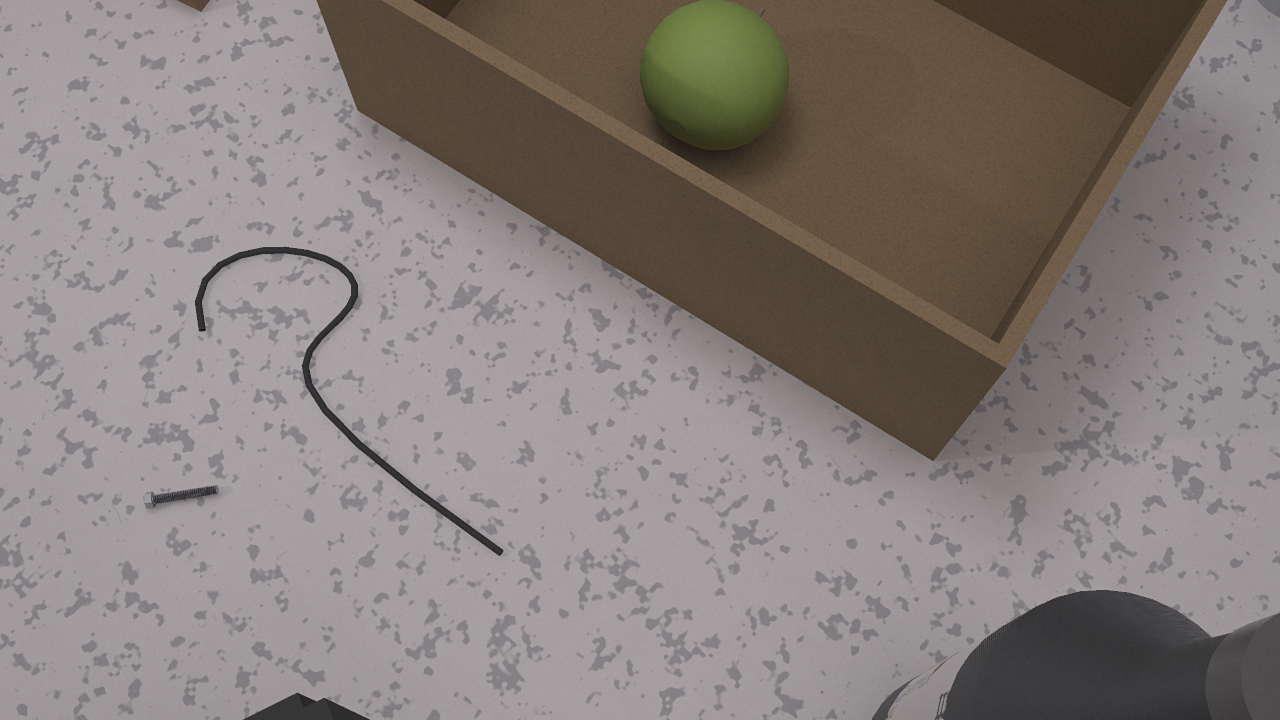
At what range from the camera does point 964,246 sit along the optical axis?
0.609m

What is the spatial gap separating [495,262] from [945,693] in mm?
289

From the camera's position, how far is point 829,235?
0.611 metres

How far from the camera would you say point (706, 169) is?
62.1 cm

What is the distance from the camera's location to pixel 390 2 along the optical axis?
0.513 meters

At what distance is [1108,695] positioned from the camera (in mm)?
321

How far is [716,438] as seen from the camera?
583 mm

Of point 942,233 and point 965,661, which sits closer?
point 965,661

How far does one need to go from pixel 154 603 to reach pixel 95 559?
0.103 ft

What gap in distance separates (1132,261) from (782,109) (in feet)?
0.553

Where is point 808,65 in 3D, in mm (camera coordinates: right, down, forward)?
(77, -135, 639)

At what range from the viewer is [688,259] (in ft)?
1.807

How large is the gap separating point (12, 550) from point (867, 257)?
377 mm

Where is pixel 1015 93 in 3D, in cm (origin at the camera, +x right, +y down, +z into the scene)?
(17.1, -12.2, 63.5)

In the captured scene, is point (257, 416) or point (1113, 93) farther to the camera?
point (1113, 93)

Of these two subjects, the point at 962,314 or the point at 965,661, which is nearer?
the point at 965,661

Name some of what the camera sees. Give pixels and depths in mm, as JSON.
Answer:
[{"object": "bolt", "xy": [178, 495], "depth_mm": 569}]

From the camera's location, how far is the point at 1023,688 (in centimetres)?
35.0
